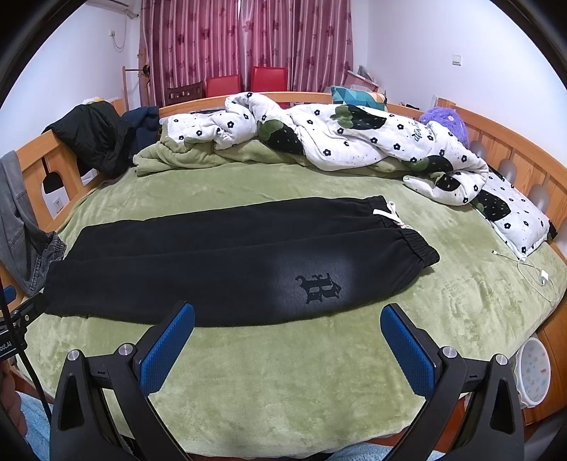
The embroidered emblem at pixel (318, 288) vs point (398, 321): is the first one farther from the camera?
yes
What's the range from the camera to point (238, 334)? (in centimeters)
30.2 cm
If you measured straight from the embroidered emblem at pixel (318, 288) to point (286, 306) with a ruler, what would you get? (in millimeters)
60 mm
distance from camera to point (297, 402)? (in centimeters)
22.9 cm
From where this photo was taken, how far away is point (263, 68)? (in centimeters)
166.2 cm
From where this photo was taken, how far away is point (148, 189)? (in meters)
0.672 m
